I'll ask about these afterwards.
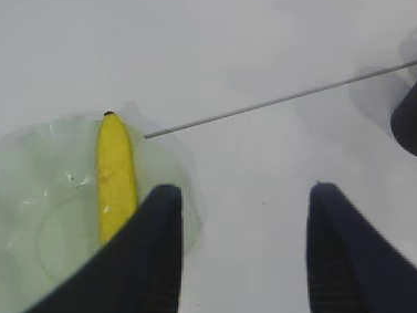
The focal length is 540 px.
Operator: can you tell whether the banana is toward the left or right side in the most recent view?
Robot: Left.
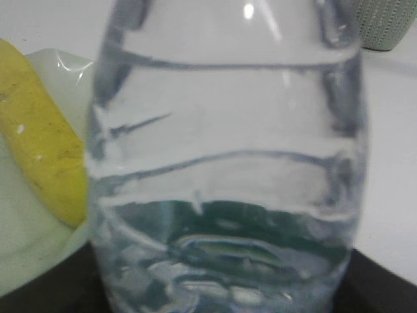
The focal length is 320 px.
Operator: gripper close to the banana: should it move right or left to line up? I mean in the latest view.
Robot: Left.
